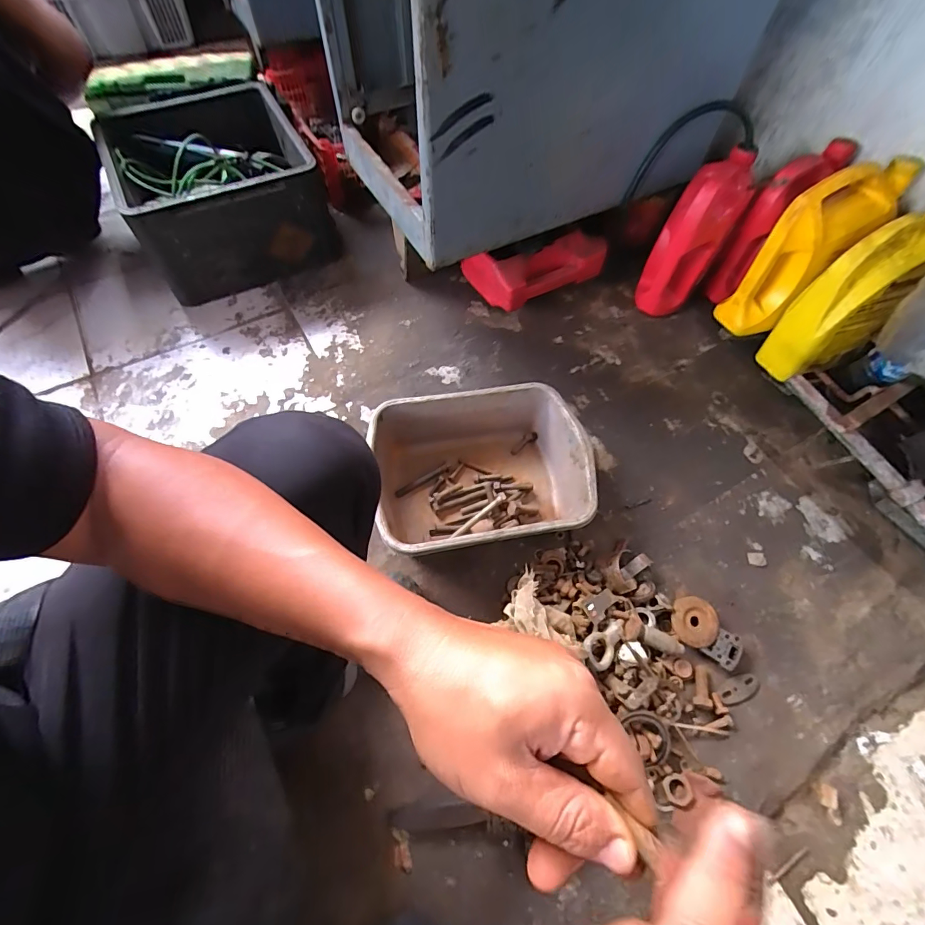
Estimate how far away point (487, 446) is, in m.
0.68
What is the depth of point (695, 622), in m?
0.67
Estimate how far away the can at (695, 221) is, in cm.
87.2
